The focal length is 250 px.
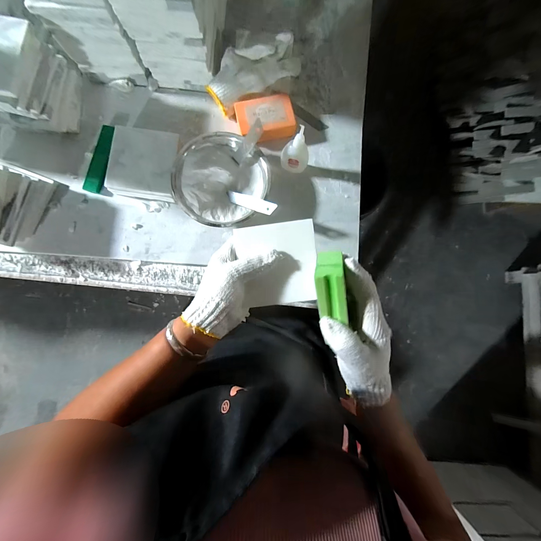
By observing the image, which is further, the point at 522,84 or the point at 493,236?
the point at 493,236

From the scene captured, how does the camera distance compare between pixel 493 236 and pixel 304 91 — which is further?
pixel 493 236

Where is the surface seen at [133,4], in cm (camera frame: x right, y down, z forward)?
(-16.6, -32.3, 29.8)

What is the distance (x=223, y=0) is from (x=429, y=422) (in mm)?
1632

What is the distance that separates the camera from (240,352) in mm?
380

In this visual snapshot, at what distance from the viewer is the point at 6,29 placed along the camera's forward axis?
30.8 centimetres

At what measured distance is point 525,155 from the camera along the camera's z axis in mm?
864

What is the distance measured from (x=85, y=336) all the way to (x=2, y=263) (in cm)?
90.0

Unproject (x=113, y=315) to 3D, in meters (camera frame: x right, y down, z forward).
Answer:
(-0.732, 0.209, 1.169)

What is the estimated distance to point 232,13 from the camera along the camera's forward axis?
1.482 feet

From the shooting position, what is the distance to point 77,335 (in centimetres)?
114.3

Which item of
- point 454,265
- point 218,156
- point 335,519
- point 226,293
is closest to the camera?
point 335,519

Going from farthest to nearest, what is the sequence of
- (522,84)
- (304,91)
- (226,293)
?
1. (522,84)
2. (304,91)
3. (226,293)

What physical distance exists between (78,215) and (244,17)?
466 millimetres

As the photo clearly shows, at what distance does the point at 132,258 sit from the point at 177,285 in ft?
0.273

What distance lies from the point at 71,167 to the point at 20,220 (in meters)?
0.115

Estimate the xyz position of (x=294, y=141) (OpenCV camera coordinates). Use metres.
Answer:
(0.036, -0.189, 0.357)

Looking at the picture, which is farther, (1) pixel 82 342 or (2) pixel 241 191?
(1) pixel 82 342

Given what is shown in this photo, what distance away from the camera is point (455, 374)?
3.987 ft

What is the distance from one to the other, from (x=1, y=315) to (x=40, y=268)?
1144 mm

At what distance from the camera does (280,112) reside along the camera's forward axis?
0.401m

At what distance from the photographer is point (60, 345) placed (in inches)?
44.69

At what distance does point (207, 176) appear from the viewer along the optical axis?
15.07 inches
